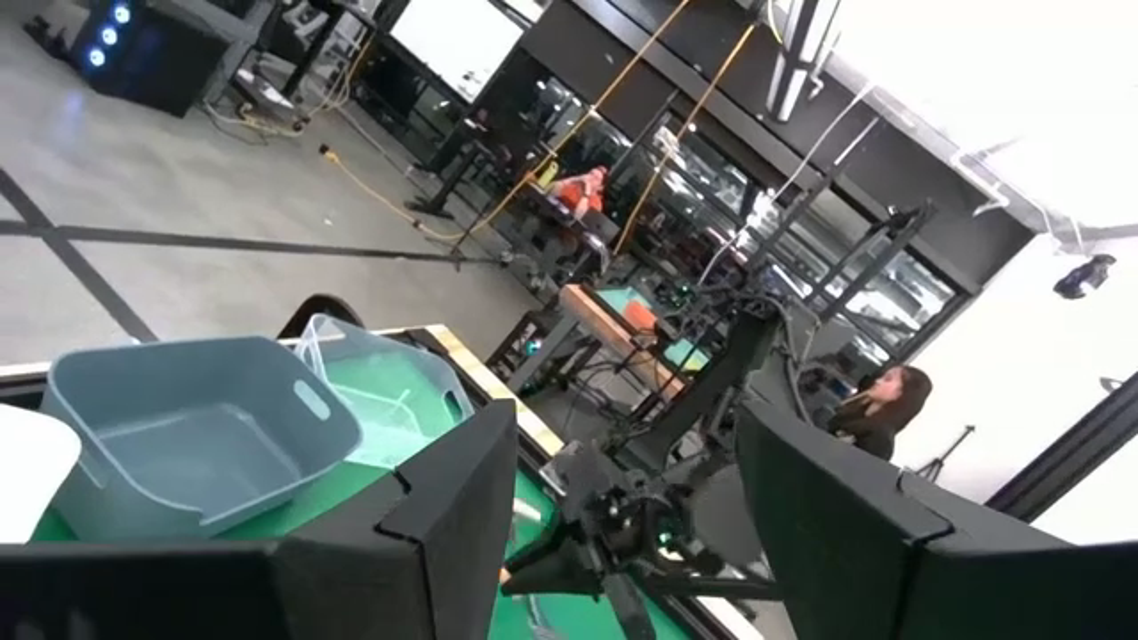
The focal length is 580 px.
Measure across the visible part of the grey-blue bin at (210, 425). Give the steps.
Actual span ≈ 20.9 cm
Edges: (82, 450), (356, 421)
Span in pixels = √((356 - 82)² + (450 - 421)²) = 276 px
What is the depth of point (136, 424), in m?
0.457
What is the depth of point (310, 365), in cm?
59.2
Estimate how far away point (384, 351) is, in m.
0.732
